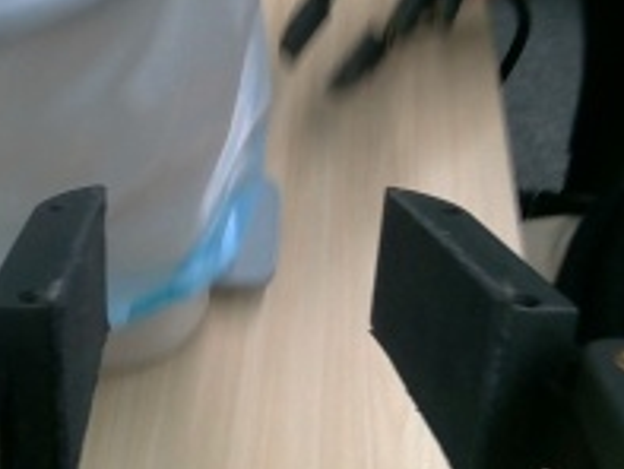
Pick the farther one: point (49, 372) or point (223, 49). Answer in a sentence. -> Between point (49, 372) and point (223, 49), the greater distance from the camera belongs to point (223, 49).
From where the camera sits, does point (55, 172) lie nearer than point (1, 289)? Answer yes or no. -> No
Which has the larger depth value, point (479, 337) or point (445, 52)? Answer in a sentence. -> Ranking point (479, 337) and point (445, 52) by depth, the farther comes out as point (445, 52).
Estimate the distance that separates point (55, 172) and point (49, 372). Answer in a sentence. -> The distance from point (55, 172) to point (49, 372) is 13.1 cm.
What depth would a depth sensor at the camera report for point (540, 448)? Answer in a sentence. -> The estimated depth of point (540, 448) from the camera is 8.4 cm.
